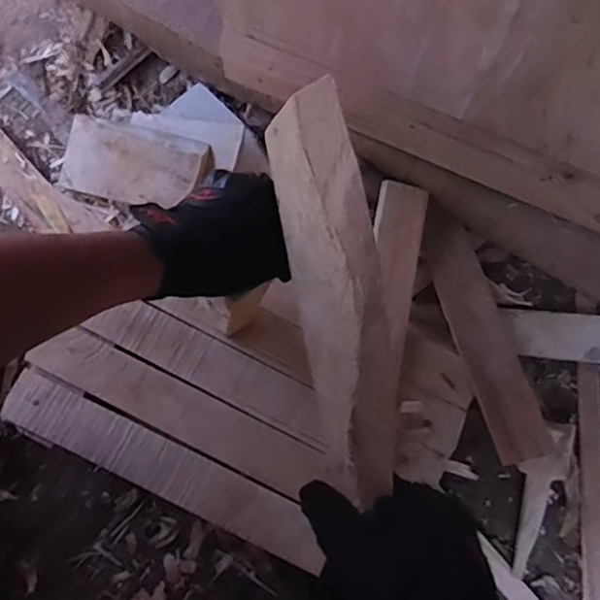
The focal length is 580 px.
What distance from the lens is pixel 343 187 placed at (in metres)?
0.346

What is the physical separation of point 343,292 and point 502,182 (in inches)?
13.97

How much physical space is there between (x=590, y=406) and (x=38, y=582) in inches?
24.91

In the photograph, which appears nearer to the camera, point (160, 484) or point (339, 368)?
point (339, 368)

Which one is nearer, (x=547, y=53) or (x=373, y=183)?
(x=547, y=53)

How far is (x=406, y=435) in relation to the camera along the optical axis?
0.606 m

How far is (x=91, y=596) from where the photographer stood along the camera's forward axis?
611mm

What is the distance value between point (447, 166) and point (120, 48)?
1.519 ft

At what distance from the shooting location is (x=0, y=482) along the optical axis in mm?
628

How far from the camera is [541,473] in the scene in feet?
2.071

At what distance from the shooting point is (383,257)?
65.6 centimetres

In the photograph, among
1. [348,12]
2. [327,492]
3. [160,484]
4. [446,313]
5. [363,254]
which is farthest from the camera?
[446,313]

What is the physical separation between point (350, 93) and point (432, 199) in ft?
0.534

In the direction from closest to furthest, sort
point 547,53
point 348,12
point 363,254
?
1. point 363,254
2. point 547,53
3. point 348,12

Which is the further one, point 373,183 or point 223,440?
point 373,183

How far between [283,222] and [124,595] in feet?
1.500

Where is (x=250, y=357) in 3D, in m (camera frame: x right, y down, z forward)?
(-0.052, 0.061, 0.609)

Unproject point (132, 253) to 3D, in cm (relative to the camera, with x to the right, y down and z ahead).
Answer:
(-10.4, -2.9, 35.9)

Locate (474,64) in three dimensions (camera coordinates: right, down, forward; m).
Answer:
(0.150, -0.203, 0.499)

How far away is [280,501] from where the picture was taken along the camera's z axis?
22.26 inches

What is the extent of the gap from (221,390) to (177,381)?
48mm

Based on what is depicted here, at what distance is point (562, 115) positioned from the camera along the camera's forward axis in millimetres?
518

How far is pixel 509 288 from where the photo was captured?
676 mm
